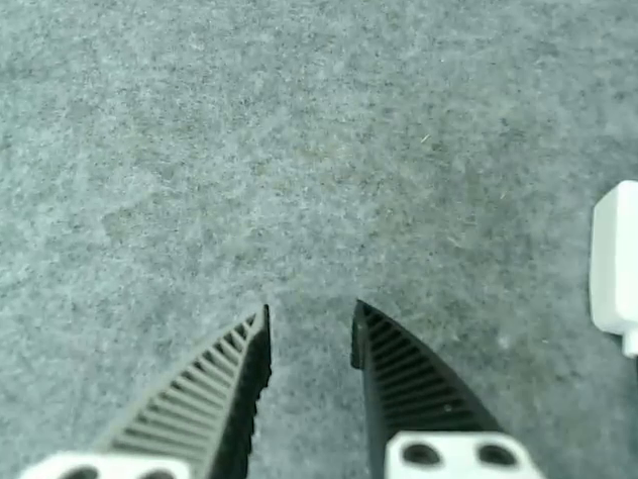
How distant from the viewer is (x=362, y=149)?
0.533ft

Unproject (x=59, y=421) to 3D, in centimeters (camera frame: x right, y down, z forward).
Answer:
(-8.2, 5.8, 14.5)

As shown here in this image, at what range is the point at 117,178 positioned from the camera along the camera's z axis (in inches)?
6.32

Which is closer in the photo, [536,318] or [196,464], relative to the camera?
[196,464]

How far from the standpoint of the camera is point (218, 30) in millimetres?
171

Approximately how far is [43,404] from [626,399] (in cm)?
18.5

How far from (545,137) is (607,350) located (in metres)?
0.073

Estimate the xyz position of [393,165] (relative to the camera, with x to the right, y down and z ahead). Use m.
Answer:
(0.026, -0.026, 0.161)

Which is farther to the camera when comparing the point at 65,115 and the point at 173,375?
the point at 65,115

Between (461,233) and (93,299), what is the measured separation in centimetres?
12.5

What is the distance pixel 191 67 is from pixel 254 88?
0.083 ft

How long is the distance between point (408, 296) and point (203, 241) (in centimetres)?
7.2

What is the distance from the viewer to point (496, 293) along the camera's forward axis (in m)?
0.153

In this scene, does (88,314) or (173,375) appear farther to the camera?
(88,314)

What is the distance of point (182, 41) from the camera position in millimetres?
170

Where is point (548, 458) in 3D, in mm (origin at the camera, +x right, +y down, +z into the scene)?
(71, 67, 143)

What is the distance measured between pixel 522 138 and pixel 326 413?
11.5 cm

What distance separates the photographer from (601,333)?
5.89 inches

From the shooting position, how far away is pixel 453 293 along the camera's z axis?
0.501 feet

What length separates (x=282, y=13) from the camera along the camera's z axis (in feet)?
0.566

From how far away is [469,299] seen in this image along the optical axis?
152 millimetres
